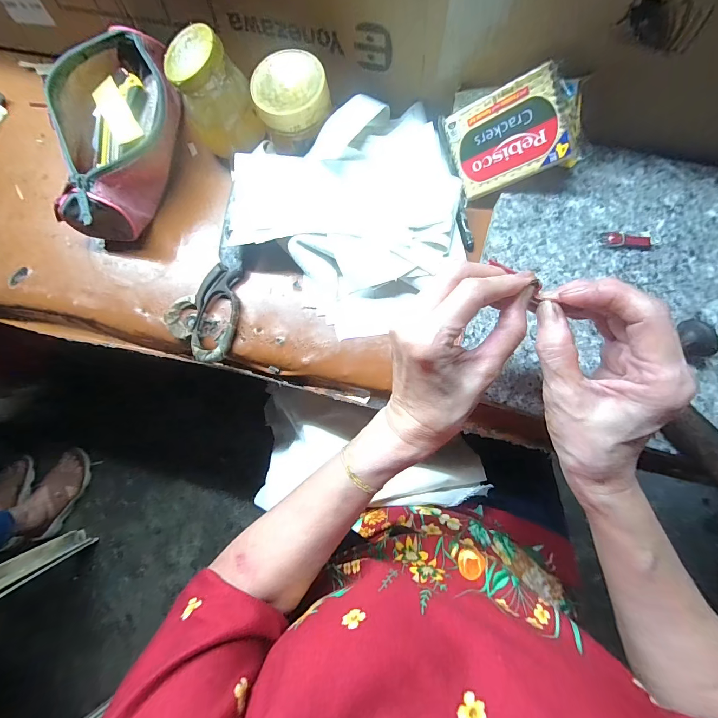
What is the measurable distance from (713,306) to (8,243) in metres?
0.701

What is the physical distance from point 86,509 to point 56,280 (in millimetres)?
864

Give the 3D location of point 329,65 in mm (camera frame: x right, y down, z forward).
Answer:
(-29, -288, 342)

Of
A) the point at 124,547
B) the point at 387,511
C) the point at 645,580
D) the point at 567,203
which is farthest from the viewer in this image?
the point at 124,547

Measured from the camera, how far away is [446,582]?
268mm

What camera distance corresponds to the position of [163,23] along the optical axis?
1.175 feet

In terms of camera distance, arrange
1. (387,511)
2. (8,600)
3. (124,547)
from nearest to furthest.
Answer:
(387,511)
(8,600)
(124,547)

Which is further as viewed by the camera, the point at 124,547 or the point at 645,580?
the point at 124,547

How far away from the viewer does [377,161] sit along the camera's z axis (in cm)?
33.7

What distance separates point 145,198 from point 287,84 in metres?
0.185

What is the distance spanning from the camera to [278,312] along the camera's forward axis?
1.153 ft

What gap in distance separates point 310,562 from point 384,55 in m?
0.439

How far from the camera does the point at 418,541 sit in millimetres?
313

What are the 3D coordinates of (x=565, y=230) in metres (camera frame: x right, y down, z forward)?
(0.188, -0.117, 0.316)

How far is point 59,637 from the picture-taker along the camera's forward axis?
0.851m

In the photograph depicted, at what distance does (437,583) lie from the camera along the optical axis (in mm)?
267

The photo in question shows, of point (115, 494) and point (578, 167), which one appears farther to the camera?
point (115, 494)

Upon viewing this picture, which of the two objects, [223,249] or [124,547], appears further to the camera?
[124,547]

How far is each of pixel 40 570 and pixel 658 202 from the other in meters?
1.268

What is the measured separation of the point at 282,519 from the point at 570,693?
18.9 centimetres

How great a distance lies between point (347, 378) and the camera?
13.19 inches

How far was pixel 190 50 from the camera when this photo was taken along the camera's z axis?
29.0 cm

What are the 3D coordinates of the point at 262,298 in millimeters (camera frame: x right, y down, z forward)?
(-99, -63, 358)
